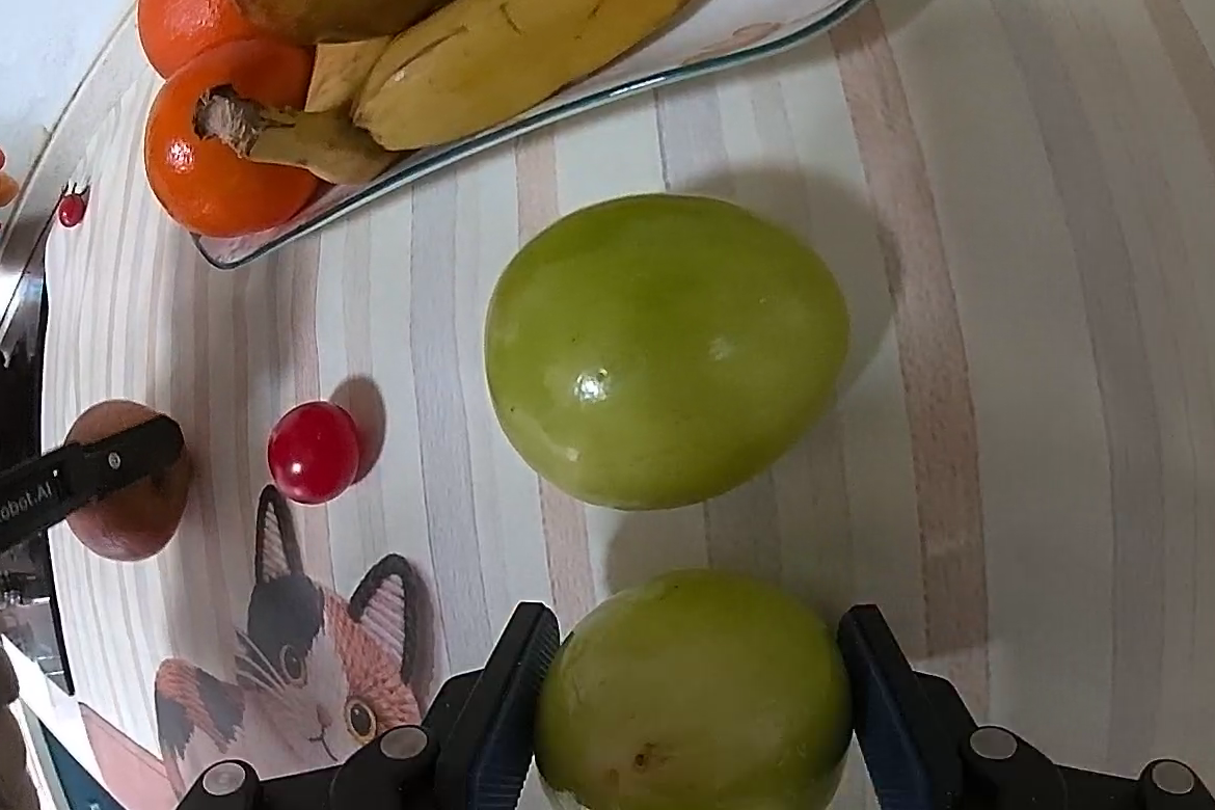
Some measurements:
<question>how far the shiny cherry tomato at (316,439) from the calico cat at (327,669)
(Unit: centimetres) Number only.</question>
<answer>8.3</answer>
